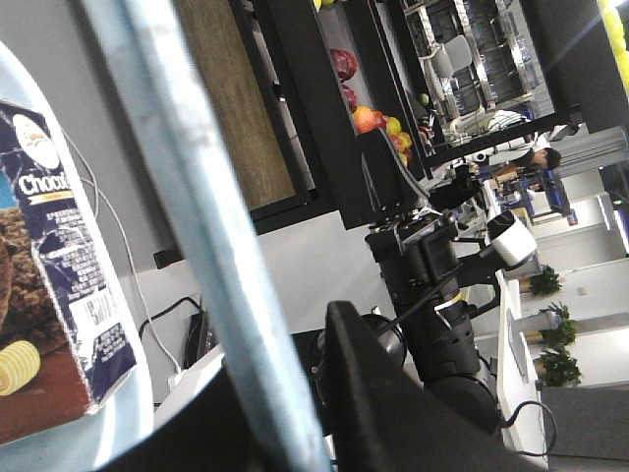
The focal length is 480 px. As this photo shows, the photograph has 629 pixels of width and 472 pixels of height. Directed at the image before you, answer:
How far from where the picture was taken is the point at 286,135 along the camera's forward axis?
1.245 meters

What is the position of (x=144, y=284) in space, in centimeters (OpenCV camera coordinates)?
(-43.3, 19.6, 134.5)

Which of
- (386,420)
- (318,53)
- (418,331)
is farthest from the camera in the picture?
(318,53)

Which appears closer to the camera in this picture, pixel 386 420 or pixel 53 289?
pixel 386 420

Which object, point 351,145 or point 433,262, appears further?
point 351,145

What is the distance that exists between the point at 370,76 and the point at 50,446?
4.949ft

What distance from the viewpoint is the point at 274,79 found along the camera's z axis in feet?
4.076

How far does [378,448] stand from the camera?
6.3 centimetres

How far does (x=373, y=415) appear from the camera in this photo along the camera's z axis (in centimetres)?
7.2

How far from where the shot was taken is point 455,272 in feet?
1.458

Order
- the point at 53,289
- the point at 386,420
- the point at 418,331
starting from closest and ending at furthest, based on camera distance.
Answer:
the point at 386,420
the point at 53,289
the point at 418,331

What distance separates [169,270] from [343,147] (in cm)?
65.2

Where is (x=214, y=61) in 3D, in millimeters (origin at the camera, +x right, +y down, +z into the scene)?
(-223, -392, 1253)

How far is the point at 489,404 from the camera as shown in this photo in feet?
1.312

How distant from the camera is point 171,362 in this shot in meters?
1.352

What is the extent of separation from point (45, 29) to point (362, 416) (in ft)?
5.093

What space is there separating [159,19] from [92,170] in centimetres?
135.7

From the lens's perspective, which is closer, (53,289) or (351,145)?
(53,289)

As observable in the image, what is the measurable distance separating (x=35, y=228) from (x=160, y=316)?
4.055 ft

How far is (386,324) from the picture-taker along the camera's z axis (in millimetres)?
436

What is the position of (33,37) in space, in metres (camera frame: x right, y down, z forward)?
(-0.713, -0.469, 1.303)

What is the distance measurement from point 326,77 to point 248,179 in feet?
1.124

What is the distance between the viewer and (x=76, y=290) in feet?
0.683
